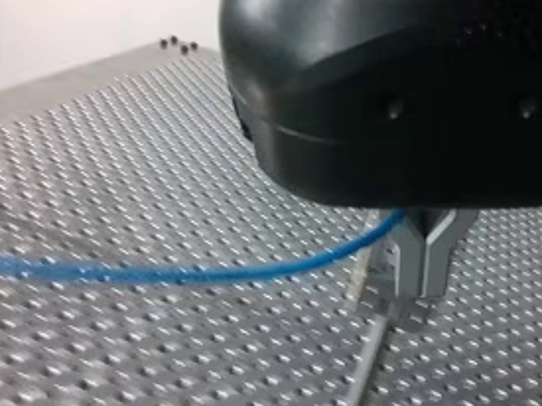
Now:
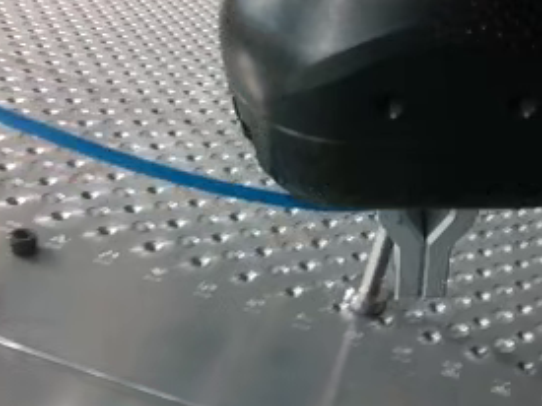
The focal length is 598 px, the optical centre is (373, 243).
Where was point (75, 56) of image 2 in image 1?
[81, 211]
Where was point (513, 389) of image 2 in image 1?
out of view
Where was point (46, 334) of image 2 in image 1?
out of view
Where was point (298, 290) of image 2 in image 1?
out of view
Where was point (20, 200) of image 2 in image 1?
[25, 397]
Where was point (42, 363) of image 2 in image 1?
out of view
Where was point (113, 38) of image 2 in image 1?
[116, 184]
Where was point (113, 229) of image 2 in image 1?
out of view
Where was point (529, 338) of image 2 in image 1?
out of view
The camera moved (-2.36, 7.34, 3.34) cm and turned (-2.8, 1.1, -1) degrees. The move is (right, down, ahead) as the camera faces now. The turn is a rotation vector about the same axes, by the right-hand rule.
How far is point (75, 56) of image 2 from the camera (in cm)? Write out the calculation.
Match in image 1: (81, 211)
Lens distortion: small
Corrected for the turn = (81, 211) rotated by (2.8, -1.1, 1) degrees = (66, 176)
Disparity in y = 176 − 56 = 120 px
Pixels from centre = 176 − 243 = -67 px
Depth = (focal length × move down − pixels from centre × move ahead) ÷ disparity = (598 × 7.34 − (-67) × 3.34) ÷ 120 = (4389.32 − (-223.78)) ÷ 120 = 4613.1 ÷ 120 = 38.4 cm
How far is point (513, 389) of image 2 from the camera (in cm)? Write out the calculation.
Match in image 1: out of view, so can't triangulate
Depth ≈ 22.9 cm
